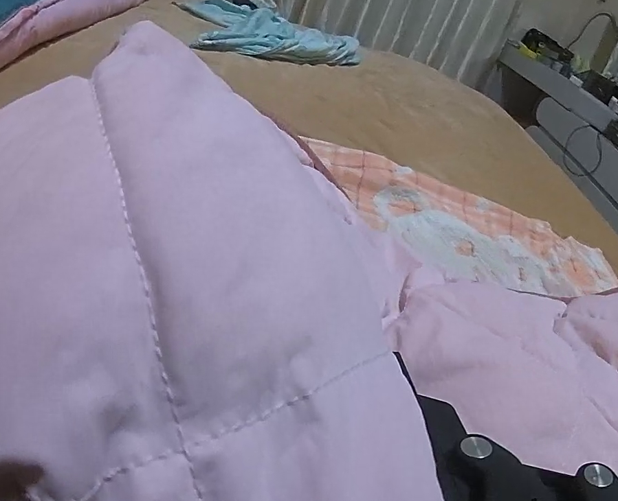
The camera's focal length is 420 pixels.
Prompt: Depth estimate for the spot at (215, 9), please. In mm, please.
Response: The spot at (215, 9) sits about 1141 mm away.

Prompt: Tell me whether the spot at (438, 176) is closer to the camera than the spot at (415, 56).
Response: Yep

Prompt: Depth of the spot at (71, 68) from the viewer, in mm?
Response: Maybe 593 mm.

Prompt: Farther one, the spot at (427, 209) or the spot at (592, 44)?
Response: The spot at (592, 44), by depth.

